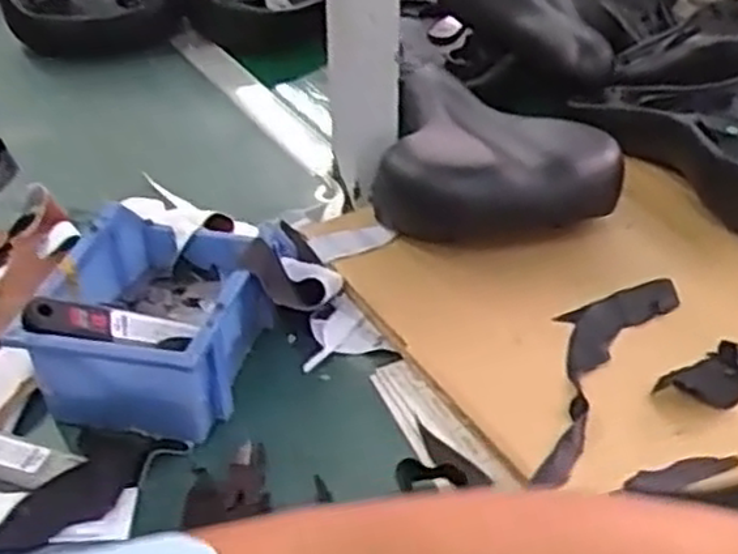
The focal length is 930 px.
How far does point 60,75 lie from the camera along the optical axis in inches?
39.94

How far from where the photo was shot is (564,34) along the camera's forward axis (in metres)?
0.821

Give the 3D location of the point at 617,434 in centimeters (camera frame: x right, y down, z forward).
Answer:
(15.1, 9.6, 55.8)

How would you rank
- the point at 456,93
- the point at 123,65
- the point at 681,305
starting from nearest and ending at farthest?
1. the point at 681,305
2. the point at 456,93
3. the point at 123,65

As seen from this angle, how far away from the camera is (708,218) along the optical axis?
75.4 cm

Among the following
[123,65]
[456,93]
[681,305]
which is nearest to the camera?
[681,305]

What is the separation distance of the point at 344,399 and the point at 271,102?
0.535 m

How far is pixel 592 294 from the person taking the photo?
2.165 ft

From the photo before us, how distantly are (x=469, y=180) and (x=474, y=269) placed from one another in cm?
7.2

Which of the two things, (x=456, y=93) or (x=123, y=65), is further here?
(x=123, y=65)

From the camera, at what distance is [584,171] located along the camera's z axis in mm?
663

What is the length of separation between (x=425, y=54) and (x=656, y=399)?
51.4 centimetres

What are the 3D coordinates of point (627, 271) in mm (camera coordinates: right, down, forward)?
(190, -4, 675)

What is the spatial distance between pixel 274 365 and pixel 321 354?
33 millimetres

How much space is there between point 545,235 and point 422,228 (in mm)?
94

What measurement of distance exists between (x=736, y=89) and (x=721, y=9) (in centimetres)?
20.8

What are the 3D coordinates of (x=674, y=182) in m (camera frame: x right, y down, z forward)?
(0.258, -0.080, 0.773)

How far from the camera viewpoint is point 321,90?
1.050 meters

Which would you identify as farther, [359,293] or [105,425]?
[359,293]

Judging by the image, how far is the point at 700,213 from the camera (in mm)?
752

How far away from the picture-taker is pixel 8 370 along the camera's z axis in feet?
1.995

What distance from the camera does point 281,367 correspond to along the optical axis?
2.050 feet
